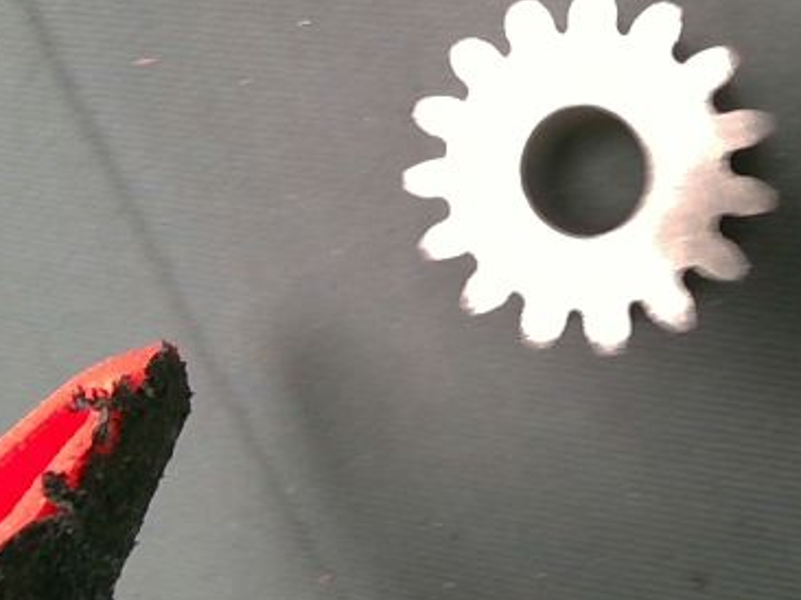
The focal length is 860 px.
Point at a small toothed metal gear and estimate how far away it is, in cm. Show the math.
Pixel: (591, 64)
Endpoints: (445, 154), (769, 186)
Apparent size = √((769 - 445)² + (186 - 154)²) = 326 px
Real size ≈ 3.7 cm
Depth = focal length × real size / apparent size = 860 × 3.7 / 326 = 9.8 cm
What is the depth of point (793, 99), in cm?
11.3
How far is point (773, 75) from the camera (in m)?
0.114
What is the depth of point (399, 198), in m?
0.124
